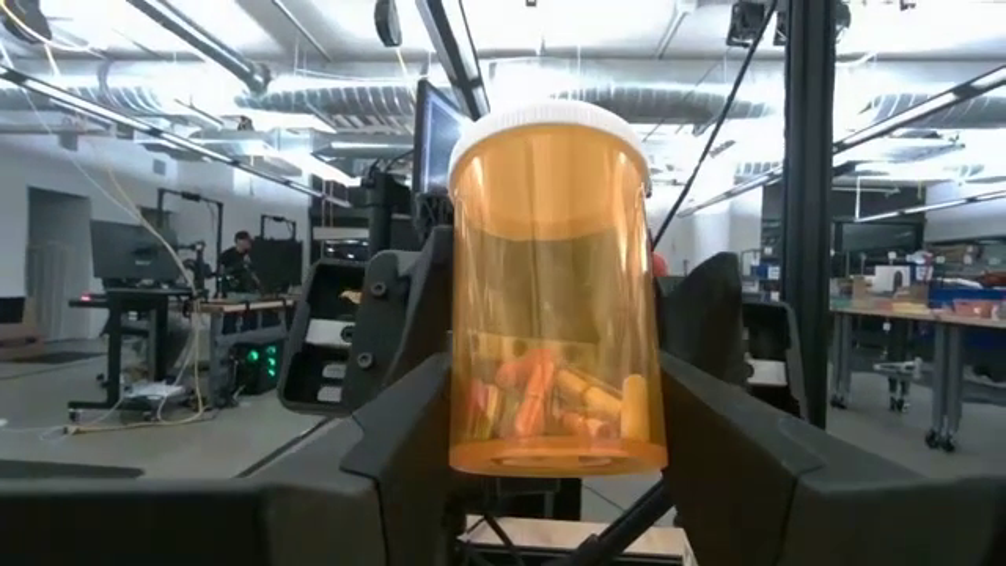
> Please work out how wide the held medicine bottle is.
Around 1.5 inches.
> Please estimate the real-world length of the held medicine bottle, taking its longest visible dimension.
Around 2.8 inches.
> Give the depth of the held medicine bottle relative to the camera.
Around 3.5 inches.
